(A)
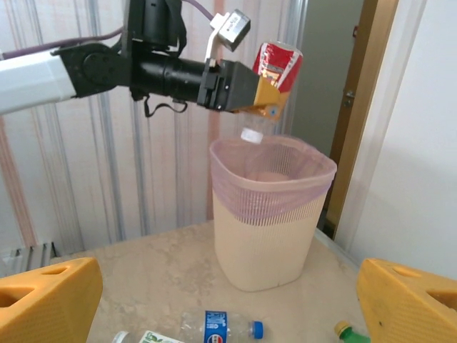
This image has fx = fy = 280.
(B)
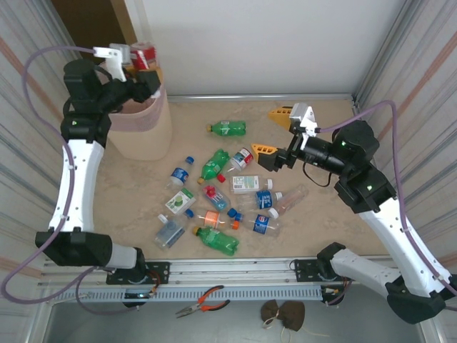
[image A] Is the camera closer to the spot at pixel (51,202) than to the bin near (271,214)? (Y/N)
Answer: N
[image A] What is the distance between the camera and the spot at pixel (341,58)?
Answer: 2090 mm
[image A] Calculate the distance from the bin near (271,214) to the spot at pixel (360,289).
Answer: 460 mm
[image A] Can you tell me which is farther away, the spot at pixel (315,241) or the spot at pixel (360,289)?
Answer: The spot at pixel (315,241)
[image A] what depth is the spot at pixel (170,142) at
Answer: 810 mm
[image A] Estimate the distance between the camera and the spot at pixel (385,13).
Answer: 664 mm
